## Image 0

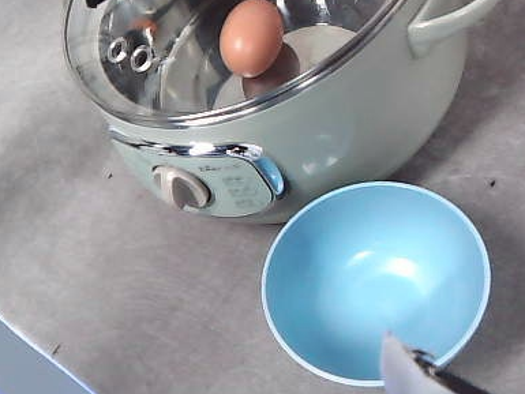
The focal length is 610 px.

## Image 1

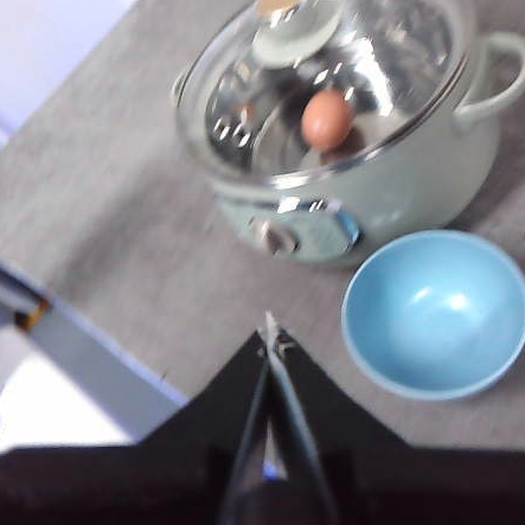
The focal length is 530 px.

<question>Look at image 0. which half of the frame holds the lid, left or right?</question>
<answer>Left.</answer>
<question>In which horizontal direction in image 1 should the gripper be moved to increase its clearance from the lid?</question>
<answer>Left.</answer>
